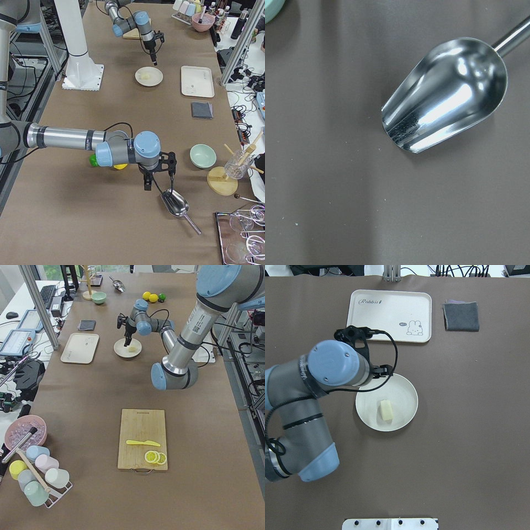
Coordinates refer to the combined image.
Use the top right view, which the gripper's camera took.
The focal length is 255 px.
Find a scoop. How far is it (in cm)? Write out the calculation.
Pixel: (447, 93)
Opposite edges: (448, 40), (486, 116)
Apparent span = √((486 - 448)² + (116 - 40)²) = 85 px
True span ≈ 9.7 cm
Depth = focal length × true span / apparent span = 255 × 9.7 / 85 = 29.1 cm
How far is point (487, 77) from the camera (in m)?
0.29
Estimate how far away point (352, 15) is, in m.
0.34
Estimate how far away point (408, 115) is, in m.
0.31
